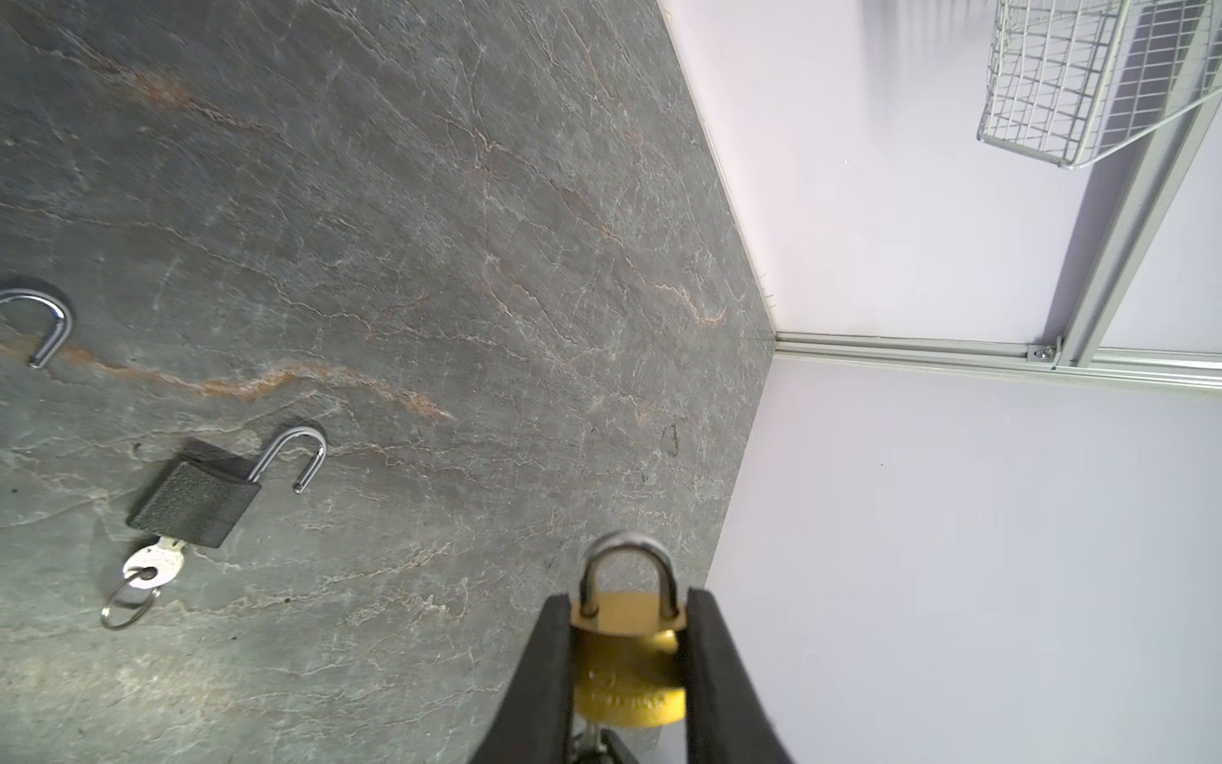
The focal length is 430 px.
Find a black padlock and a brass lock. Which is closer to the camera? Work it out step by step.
Black padlock: pixel (193, 510), depth ≈ 17.8 cm
Brass lock: pixel (625, 624), depth ≈ 8.0 cm
Compare the depths: 8.0 < 17.8
Closer to the camera: brass lock
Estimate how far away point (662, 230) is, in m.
0.451
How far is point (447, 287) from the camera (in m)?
0.271
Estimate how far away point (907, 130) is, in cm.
45.6
